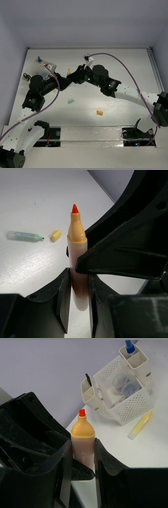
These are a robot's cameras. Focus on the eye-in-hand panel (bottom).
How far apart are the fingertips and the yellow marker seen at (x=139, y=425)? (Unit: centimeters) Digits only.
31.4
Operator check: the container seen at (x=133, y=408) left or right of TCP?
right
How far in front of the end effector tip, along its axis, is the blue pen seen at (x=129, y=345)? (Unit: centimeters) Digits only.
33.1
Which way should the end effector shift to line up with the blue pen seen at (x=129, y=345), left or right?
right
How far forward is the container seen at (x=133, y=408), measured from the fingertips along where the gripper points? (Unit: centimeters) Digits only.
22.1
